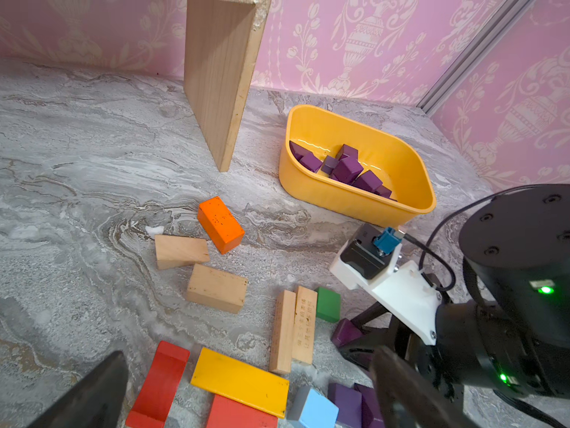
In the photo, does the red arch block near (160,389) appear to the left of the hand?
Yes

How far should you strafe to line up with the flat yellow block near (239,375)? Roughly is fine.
Left 1 centimeter

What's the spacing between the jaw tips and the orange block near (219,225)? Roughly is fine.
21 centimeters

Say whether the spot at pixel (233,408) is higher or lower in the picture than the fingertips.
Lower

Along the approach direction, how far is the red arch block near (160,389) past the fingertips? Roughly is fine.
7 centimeters

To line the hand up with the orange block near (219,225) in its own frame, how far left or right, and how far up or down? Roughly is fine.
Left 4 centimeters, then down 5 centimeters

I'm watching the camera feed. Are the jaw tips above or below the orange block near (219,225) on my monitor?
Below

